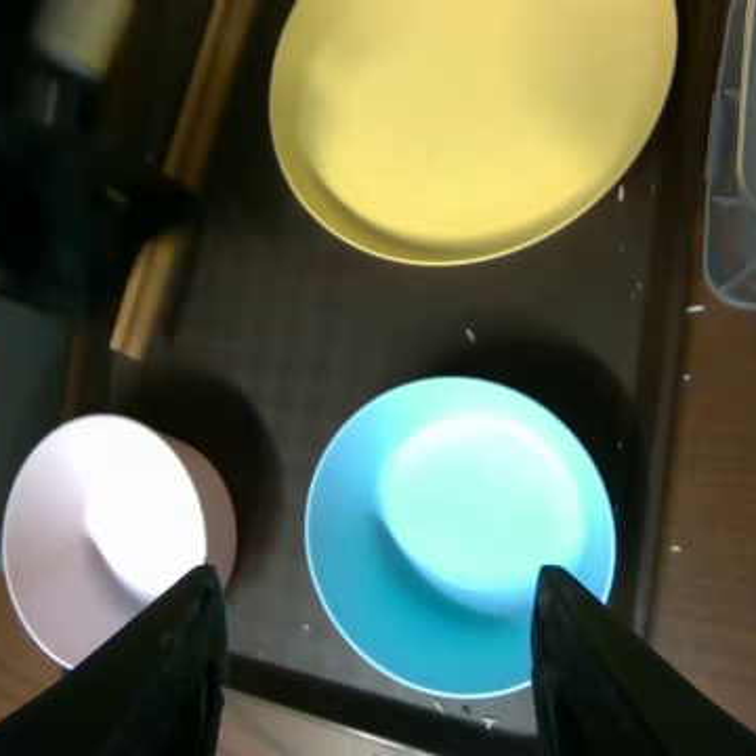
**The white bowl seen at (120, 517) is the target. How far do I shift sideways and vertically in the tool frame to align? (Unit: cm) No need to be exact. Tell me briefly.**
Move 13 centimeters to the left and 15 centimeters down.

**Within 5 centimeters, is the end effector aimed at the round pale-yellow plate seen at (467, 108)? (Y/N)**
N.

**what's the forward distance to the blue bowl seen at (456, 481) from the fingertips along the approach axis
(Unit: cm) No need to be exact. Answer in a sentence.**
The forward distance from the fingertips along the gripper's axis to the blue bowl seen at (456, 481) is 19 centimeters.

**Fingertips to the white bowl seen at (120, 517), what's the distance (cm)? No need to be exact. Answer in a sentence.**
From the fingertips, the distance to the white bowl seen at (120, 517) comes to 30 centimeters.

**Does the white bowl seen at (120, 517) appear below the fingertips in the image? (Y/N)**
N.

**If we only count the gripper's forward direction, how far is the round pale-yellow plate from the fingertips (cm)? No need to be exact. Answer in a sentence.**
The gripper's remaining advance to be level with the round pale-yellow plate is 27 centimeters.

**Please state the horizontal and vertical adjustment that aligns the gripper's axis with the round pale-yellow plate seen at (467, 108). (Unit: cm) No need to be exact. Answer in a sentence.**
It's 4 centimeters to the right and 5 centimeters up in the gripper's frame.

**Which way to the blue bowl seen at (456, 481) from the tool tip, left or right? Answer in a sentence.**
Horizontally, the blue bowl seen at (456, 481) is offset from the gripper to the right.

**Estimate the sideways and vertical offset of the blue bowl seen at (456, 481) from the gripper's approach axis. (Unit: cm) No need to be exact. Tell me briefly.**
You'd move 4 centimeters to the right and 10 centimeters down.

